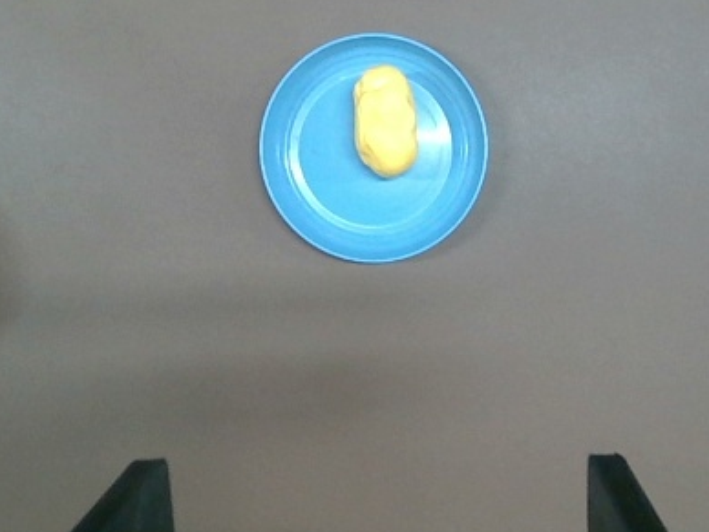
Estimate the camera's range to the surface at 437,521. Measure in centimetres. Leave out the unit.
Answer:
66.3
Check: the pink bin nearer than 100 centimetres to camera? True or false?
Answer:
no pink bin visible
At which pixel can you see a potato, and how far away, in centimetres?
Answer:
382,123, 58.3 centimetres
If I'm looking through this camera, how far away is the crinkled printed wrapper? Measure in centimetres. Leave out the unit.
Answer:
not in this picture
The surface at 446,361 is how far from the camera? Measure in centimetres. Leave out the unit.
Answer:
64.4
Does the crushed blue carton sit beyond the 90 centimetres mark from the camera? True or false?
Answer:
crushed blue carton not visible
